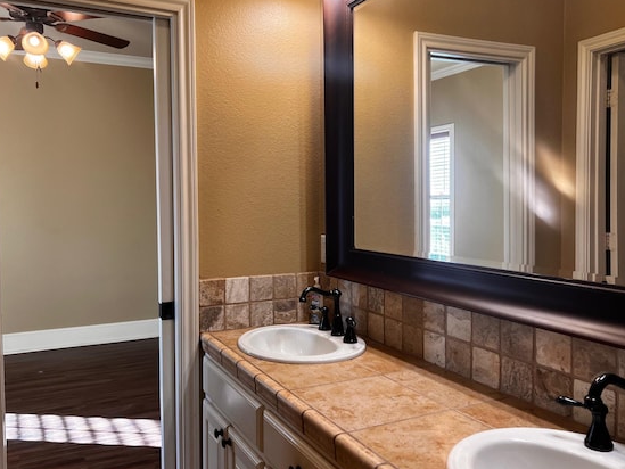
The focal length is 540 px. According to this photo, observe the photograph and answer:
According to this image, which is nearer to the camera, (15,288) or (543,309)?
(543,309)

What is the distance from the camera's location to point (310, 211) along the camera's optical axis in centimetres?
221

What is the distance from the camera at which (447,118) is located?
163 cm

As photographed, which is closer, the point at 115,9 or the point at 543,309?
the point at 543,309

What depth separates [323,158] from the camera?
219cm

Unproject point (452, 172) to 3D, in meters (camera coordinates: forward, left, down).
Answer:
(1.62, -0.42, -0.18)

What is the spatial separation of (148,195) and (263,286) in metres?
3.34

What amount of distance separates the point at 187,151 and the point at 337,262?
70cm

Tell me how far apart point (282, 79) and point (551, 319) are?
1.37m

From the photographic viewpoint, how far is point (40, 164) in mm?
4629

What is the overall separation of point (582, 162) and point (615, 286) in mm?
275

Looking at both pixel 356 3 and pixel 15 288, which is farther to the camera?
pixel 15 288

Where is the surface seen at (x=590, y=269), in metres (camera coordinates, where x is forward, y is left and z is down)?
(1.18, -0.60, 0.07)

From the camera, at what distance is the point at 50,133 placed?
15.2 ft

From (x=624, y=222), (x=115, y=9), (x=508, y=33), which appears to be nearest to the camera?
(x=624, y=222)

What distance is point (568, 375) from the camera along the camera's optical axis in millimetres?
1224

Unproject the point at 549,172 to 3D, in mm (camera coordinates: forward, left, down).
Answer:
(1268, -550, -145)

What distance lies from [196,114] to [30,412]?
8.20 ft

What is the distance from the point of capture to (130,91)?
497 centimetres

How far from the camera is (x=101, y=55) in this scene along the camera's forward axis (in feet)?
15.6

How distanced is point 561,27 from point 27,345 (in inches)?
188

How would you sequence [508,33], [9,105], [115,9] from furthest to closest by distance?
[9,105]
[115,9]
[508,33]

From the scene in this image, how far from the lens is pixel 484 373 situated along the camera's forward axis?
1445mm
